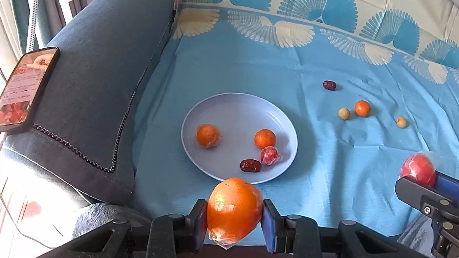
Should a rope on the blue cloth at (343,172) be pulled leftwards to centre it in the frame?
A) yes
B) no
A) yes
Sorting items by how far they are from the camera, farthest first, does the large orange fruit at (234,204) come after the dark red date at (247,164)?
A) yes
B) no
A) yes
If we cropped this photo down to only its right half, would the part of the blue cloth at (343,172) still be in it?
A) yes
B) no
A) yes
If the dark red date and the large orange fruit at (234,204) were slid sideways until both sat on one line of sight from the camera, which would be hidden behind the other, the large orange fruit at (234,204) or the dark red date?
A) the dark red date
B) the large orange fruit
A) the dark red date
